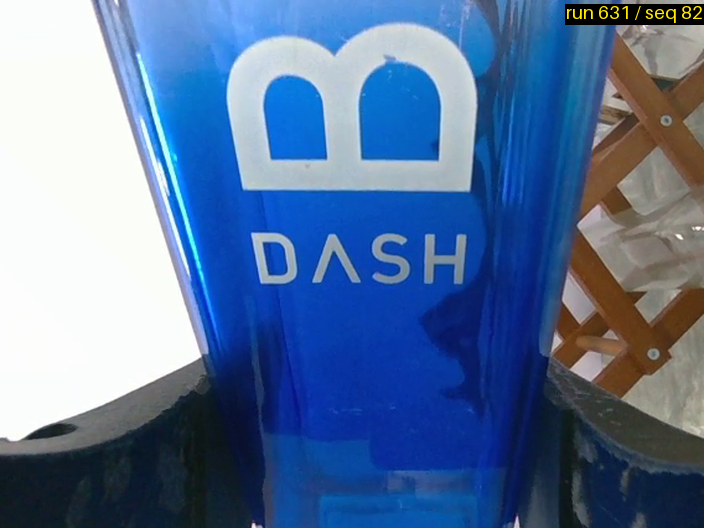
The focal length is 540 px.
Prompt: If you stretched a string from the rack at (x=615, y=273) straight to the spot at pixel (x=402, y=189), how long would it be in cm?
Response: 31.4 centimeters

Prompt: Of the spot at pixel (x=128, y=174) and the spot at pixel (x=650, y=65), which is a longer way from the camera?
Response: the spot at pixel (x=128, y=174)

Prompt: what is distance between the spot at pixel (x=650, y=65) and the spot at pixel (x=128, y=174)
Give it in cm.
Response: 51.0 centimeters

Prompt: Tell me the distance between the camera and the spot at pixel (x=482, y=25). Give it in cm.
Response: 6.5 centimeters

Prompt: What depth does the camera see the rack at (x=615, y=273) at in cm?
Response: 33.8 centimeters

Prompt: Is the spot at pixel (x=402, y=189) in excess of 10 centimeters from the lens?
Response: no

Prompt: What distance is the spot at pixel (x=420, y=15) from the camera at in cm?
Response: 6.4 centimeters

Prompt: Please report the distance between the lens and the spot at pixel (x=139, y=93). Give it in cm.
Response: 7.1 centimeters

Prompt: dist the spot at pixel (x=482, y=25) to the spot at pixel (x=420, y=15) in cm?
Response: 0.8 centimeters

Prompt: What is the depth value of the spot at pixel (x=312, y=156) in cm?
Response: 7.3 centimeters

